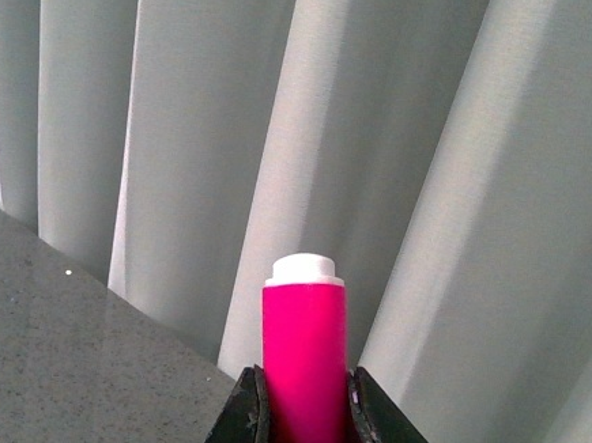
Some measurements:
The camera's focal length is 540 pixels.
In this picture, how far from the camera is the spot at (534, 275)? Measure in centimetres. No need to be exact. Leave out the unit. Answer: 31
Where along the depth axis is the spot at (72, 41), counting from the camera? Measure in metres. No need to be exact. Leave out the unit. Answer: 0.46
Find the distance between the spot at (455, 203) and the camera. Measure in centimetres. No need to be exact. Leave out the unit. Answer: 29
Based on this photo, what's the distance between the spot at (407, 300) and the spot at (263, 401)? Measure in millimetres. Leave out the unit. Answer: 251
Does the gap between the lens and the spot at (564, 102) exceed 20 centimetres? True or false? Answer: True
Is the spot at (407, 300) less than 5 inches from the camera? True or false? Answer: False
